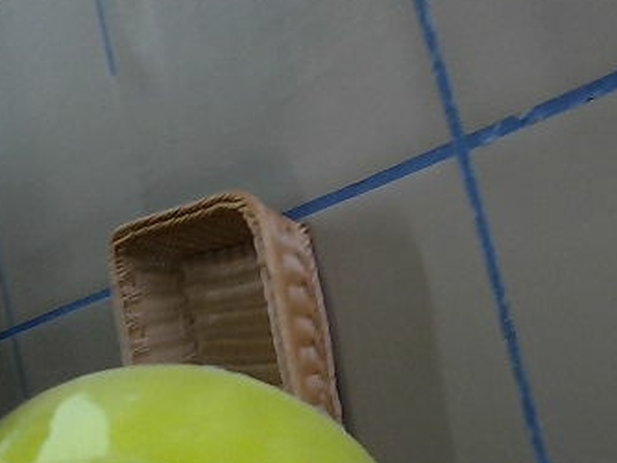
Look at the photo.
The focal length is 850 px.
> What is the range offset of point (32, 168) behind point (494, 117)? [mm] Write numbers in words.
Five hundred twenty-five millimetres.
> Does the gap between the lens and point (348, 157) exceed 1000 millimetres? True or false?
False.
> Is it more than 2000 millimetres from the camera to point (233, 100)? True or false?
False.
> Along the viewing direction, how far away is point (176, 225)? [mm] Write numbers in words.
Seven hundred four millimetres.
